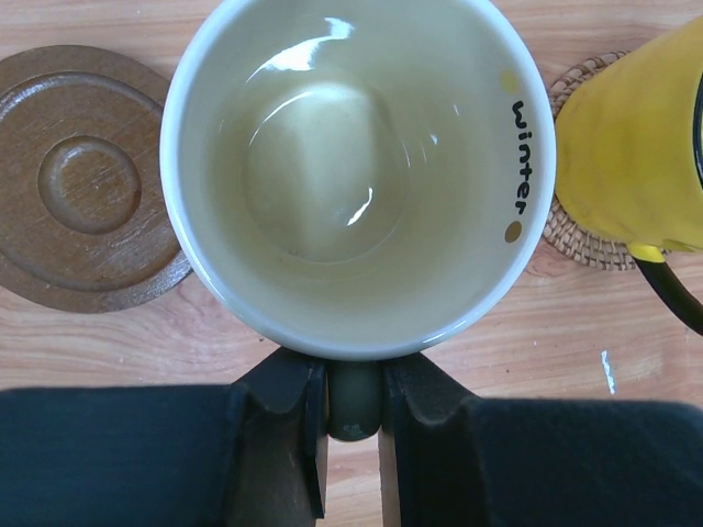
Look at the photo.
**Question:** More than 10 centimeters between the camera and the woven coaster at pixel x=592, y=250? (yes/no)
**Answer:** Yes

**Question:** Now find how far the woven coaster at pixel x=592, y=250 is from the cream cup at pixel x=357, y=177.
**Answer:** 14.7 centimeters

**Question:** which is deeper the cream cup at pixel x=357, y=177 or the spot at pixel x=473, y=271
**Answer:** The cream cup at pixel x=357, y=177

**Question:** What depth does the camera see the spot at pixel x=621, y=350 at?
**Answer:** 23.1 centimeters

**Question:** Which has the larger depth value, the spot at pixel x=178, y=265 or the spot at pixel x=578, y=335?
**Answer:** The spot at pixel x=578, y=335

